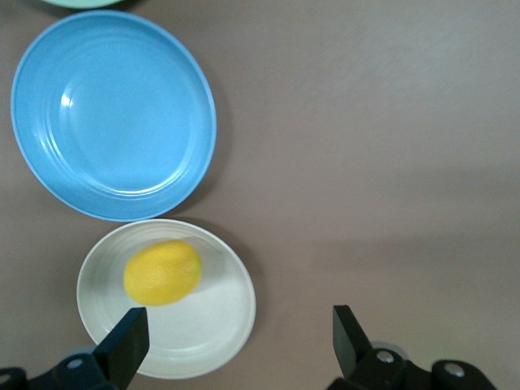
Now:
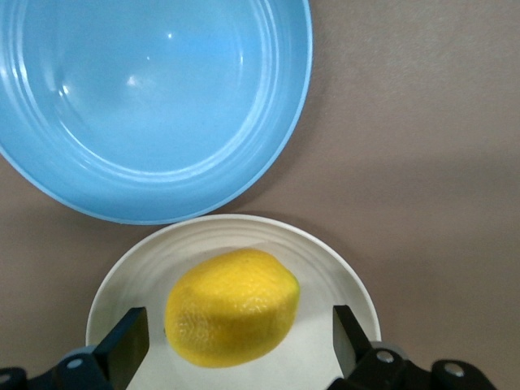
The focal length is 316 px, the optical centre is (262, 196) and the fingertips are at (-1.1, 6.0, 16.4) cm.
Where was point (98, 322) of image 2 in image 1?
[85, 277]
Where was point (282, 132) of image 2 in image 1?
[199, 174]
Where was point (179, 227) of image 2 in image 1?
[136, 224]
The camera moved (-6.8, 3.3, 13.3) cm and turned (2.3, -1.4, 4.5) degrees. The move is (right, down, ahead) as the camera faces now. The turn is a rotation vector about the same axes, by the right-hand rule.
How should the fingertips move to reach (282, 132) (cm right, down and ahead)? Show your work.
Match in image 1: (199, 174)
Lens distortion: small
With the camera's turn undone = (199, 174) rotated by (-2.3, 1.4, -4.5) degrees = (206, 191)
Shift in x = 206 - 282 = -76 px
Pixels from centre = 206 - 262 = -56 px
Depth = (focal length × move right - pixels from centre × move ahead) / shift = (316 × (-6.8) - (-56) × 13.3) / (-76) = (-2148.8 - (-744.8)) / (-76) = -1404 / (-76) = 18.5 cm
Right of the camera = (x - centre x) × depth / focal length = (282 - 262) × 18.5 / 316 = 1.2 cm
Down from the camera = (y - centre y) × depth / focal length = (132 - 196) × 18.5 / 316 = -3.7 cm
From the fingertips = (right, down, depth) - fingertips = (1.2, -3.7, 18.5) - (-1.1, 6.0, 16.4) = (2.3, -9.7, 2.1) cm
Between the fingers? no
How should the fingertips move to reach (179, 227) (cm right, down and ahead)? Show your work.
Match in image 1: (136, 224)
Lens distortion: small
With the camera's turn undone = (136, 224) rotated by (-2.3, 1.4, -4.5) degrees = (147, 246)
Shift in x = 147 - 179 = -32 px
Pixels from centre = 147 - 262 = -115 px
Depth = (focal length × move right - pixels from centre × move ahead) / shift = (316 × (-6.8) - (-115) × 13.3) / (-32) = (-2148.8 - (-1529.5)) / (-32) = -619.3 / (-32) = 19.4 cm
Right of the camera = (x - centre x) × depth / focal length = (179 - 262) × 19.4 / 316 = -5.1 cm
Down from the camera = (y - centre y) × depth / focal length = (227 - 196) × 19.4 / 316 = 1.9 cm
From the fingertips = (right, down, depth) - fingertips = (-5.1, 1.9, 19.4) - (-1.1, 6.0, 16.4) = (-4.0, -4.1, 3.0) cm
Between the fingers? no
